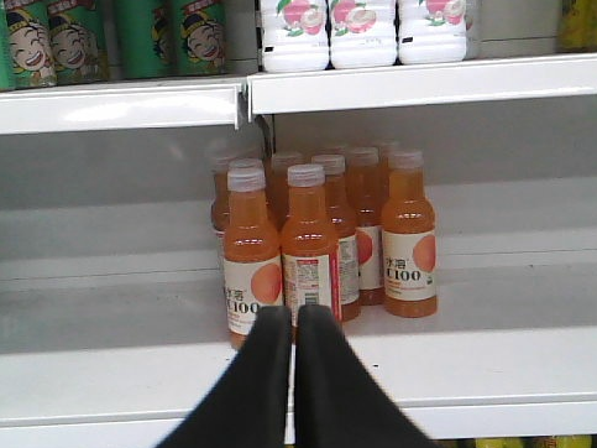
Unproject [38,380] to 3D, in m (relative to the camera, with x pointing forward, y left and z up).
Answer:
(0.639, 0.268, -0.161)

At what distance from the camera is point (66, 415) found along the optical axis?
1.891 ft

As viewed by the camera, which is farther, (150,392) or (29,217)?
(29,217)

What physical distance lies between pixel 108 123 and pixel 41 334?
370mm

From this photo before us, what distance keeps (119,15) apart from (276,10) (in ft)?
0.933

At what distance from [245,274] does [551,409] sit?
1.029ft

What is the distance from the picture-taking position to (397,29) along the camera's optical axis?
57.0cm

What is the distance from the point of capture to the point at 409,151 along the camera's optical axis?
0.715 m

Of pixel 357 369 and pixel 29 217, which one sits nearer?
pixel 357 369

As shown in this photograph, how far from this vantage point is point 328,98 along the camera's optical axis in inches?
18.78

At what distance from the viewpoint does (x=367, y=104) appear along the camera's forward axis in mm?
478

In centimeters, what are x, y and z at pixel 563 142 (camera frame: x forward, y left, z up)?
(83.6, -36.0, 11.1)

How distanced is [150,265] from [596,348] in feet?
1.902

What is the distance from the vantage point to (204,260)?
88.6 cm

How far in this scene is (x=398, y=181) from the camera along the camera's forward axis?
0.705 m

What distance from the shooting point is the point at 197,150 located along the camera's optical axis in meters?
0.846

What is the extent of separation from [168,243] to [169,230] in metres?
0.019

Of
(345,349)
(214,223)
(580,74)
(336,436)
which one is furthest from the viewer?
(214,223)

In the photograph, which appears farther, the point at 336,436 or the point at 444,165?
the point at 444,165

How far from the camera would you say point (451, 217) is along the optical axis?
86.6cm

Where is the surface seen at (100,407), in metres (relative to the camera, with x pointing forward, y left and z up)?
(0.585, 0.186, -0.173)

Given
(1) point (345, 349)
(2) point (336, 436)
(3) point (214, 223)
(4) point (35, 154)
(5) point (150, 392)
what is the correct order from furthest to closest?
(4) point (35, 154), (3) point (214, 223), (5) point (150, 392), (1) point (345, 349), (2) point (336, 436)

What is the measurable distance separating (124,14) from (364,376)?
735mm
